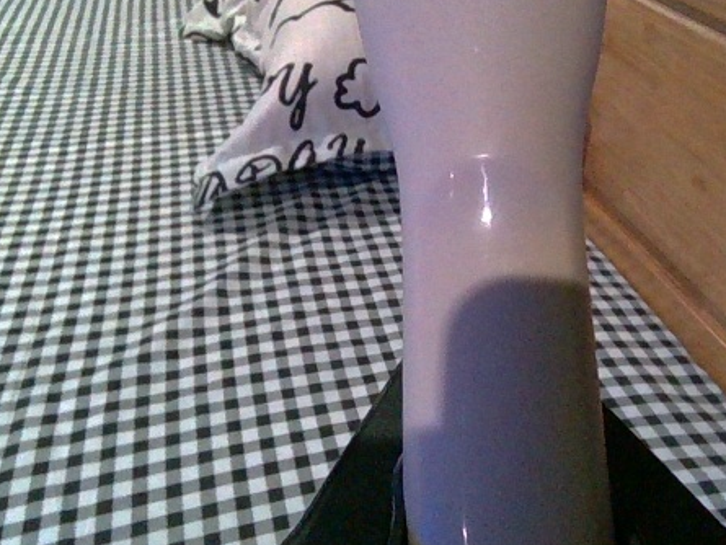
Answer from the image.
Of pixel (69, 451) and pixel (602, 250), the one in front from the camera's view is pixel (69, 451).
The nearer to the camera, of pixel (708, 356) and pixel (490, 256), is pixel (490, 256).
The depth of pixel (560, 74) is 78mm.
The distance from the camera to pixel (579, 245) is 75mm.
